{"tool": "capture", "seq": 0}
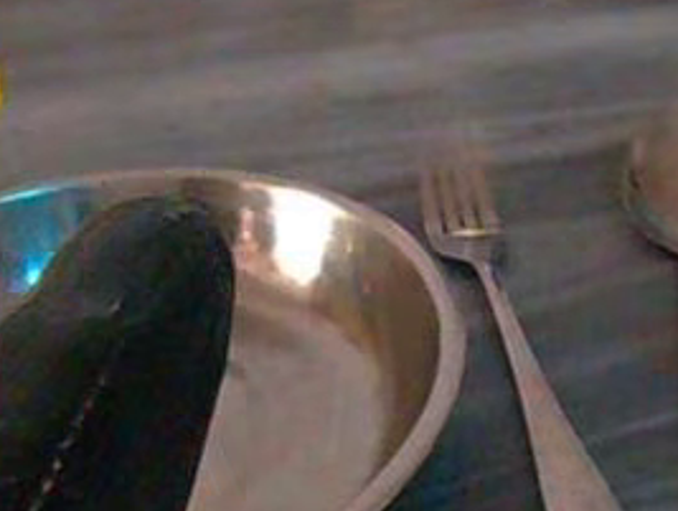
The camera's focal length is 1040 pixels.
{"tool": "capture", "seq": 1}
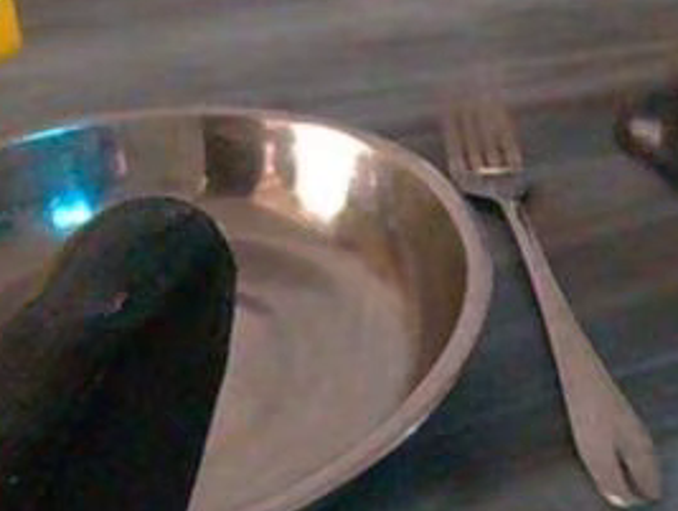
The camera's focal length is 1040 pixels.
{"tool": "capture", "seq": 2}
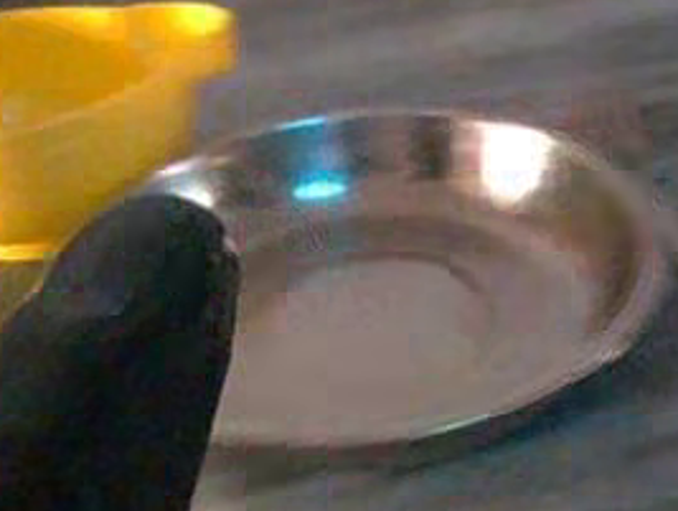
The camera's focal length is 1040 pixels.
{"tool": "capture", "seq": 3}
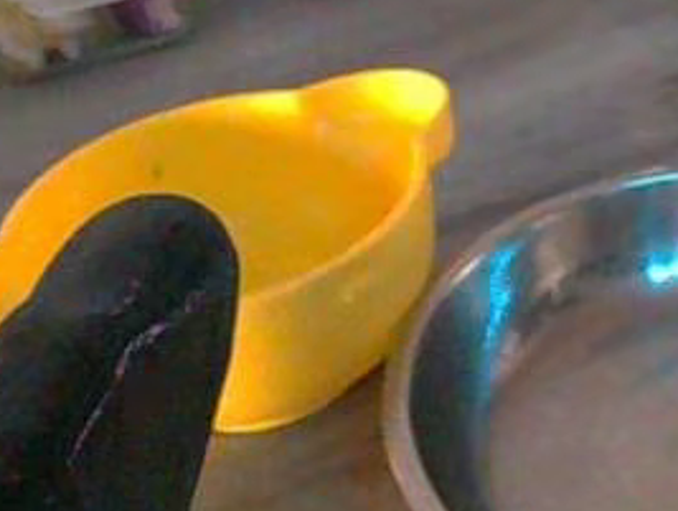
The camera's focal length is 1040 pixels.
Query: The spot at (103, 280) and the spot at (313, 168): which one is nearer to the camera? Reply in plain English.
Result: Weighing the spot at (103, 280) against the spot at (313, 168) for camera distance, the nearer is the spot at (103, 280).
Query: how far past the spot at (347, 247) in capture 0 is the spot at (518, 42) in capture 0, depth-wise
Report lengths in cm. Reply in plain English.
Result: The difference in camera distance, the spot at (518, 42) in capture 0 minus the spot at (347, 247) in capture 0, is 18.8 centimeters.
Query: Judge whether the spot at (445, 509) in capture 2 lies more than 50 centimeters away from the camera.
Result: No.
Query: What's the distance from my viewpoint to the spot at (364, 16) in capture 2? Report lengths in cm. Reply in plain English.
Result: Measured from the camera, the spot at (364, 16) in capture 2 is 50.7 centimeters away.
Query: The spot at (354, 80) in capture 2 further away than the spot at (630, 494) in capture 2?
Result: Yes.
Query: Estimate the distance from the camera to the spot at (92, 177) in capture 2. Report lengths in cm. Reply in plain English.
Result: In camera coordinates, the spot at (92, 177) in capture 2 has a depth of 31.0 centimeters.
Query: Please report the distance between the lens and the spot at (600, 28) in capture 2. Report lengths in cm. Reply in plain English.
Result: Relative to the camera, the spot at (600, 28) in capture 2 sits at a depth of 47.2 centimeters.
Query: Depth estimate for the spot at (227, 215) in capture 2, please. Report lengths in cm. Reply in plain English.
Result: The distance between the lens and the spot at (227, 215) in capture 2 is 32.1 centimeters.
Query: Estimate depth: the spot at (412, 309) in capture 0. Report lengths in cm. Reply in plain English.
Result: Seen from the camera, the spot at (412, 309) in capture 0 lies at a depth of 25.0 centimeters.
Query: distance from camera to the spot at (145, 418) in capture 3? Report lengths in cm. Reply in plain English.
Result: The z-distance from the camera to the spot at (145, 418) in capture 3 is 8.0 centimeters.
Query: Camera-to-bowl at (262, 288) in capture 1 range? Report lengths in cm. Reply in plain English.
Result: From the lens, the bowl at (262, 288) in capture 1 is about 26.3 centimeters away.
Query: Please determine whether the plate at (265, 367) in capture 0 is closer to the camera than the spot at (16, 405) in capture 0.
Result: No.
